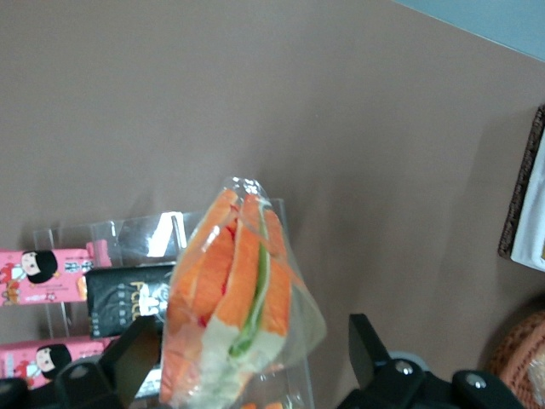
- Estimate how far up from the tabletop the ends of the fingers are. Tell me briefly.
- The drop is 22.5 centimeters.
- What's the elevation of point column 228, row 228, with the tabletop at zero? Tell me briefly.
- It's 21.1 centimeters up.
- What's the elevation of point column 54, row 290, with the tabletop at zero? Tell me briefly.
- It's 6.7 centimeters up.
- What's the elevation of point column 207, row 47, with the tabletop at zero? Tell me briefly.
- It's 0.0 centimeters up.
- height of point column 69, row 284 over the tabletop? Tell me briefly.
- Its height is 6.6 centimeters.
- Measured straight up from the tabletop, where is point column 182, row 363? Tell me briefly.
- Its height is 21.8 centimeters.
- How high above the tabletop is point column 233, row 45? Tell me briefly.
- Its height is 0.0 centimeters.
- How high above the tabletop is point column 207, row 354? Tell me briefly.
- It's 23.2 centimeters up.
